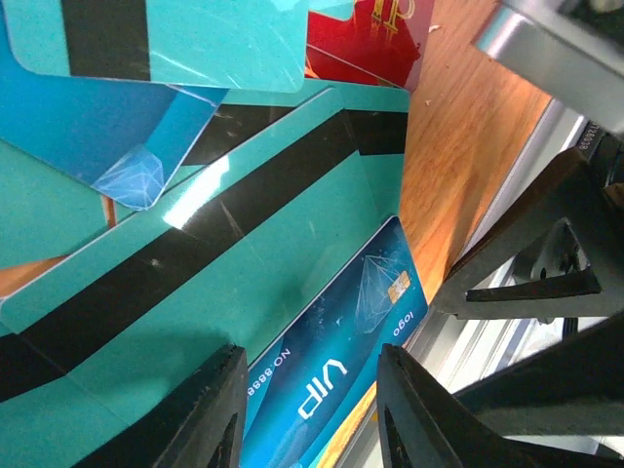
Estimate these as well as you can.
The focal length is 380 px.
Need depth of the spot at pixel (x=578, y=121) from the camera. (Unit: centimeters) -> 21.4 centimeters
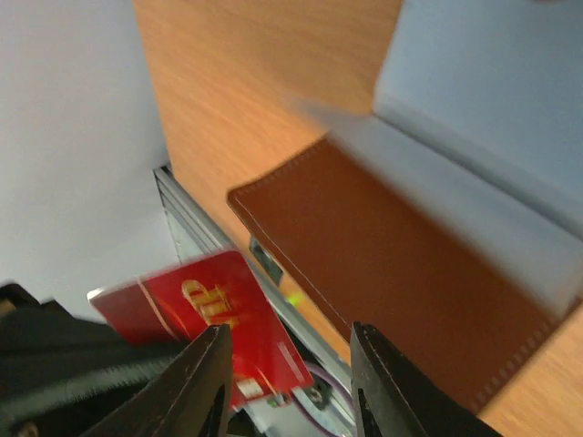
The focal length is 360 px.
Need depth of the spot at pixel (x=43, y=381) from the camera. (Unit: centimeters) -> 11.9 centimeters
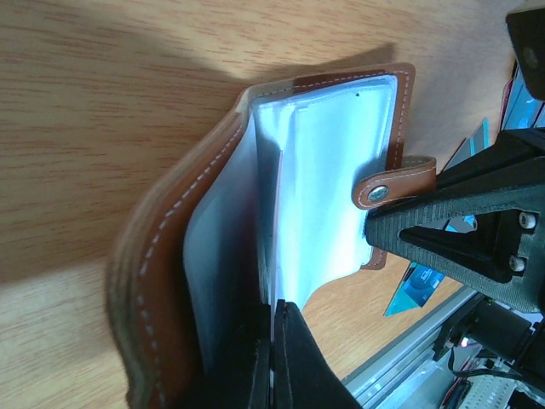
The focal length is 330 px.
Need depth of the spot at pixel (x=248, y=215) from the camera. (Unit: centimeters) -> 10.0 centimeters
